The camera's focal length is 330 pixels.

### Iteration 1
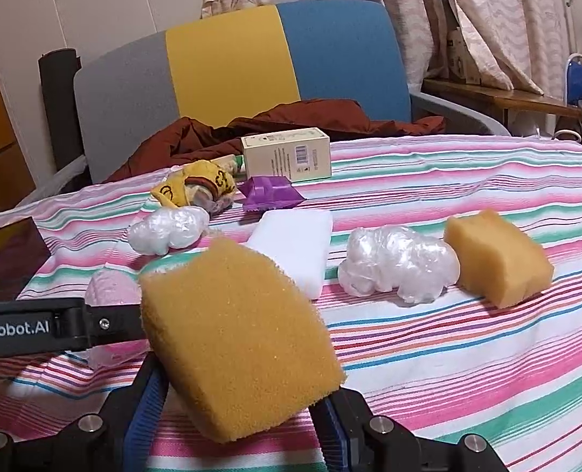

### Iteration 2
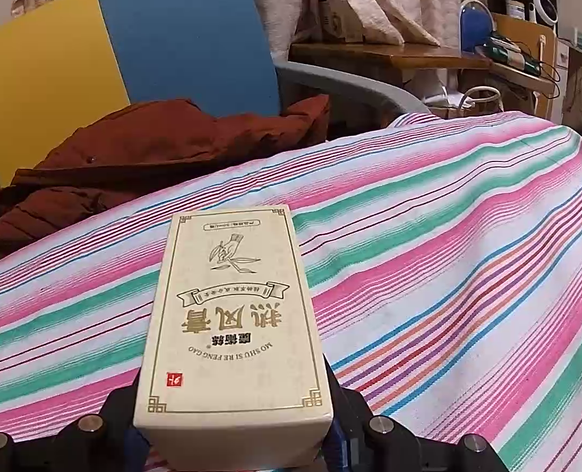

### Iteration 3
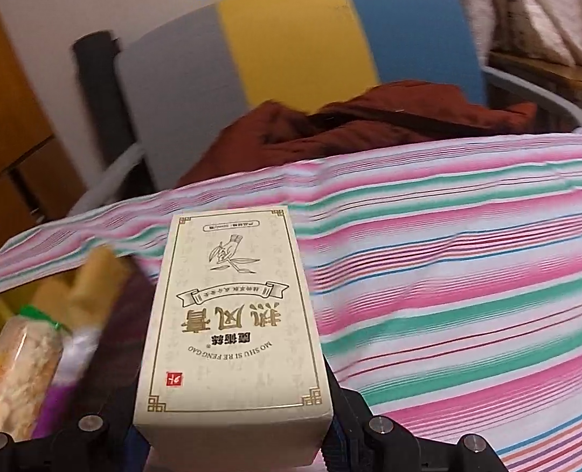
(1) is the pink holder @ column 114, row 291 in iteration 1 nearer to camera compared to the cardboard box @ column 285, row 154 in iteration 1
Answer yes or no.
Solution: yes
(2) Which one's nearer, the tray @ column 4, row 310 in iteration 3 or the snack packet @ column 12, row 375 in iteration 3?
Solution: the snack packet
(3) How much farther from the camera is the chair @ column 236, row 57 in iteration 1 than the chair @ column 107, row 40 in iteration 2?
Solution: 339 millimetres
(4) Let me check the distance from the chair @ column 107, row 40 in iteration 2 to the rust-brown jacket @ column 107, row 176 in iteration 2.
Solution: 498 millimetres
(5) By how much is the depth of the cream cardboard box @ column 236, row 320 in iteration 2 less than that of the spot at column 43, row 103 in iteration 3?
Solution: 956 millimetres
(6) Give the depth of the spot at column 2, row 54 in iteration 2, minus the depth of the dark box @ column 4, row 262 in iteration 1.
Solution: 223 millimetres
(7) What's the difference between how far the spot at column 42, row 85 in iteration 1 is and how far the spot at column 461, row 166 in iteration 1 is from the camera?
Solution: 566 millimetres
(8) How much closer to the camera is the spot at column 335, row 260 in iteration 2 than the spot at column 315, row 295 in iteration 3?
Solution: 69 millimetres
